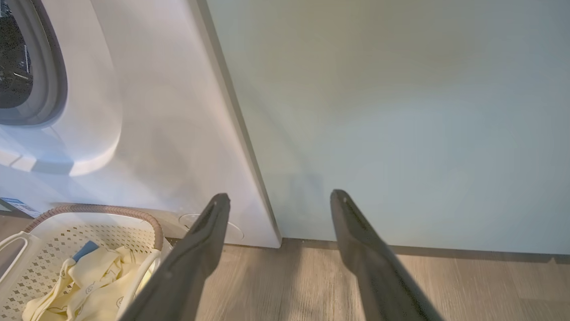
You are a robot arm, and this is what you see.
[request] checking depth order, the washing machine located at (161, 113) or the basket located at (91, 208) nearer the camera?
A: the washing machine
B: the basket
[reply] A
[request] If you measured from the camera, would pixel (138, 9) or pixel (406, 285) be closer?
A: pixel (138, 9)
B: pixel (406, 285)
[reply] B
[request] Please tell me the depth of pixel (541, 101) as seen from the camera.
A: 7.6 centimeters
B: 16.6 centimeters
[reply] B
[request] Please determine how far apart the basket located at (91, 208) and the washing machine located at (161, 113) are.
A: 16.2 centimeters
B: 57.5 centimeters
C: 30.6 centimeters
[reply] C
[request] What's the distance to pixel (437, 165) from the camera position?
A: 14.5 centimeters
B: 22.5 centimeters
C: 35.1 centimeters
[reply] B
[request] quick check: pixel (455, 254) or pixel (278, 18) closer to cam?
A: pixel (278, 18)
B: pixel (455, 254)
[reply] A
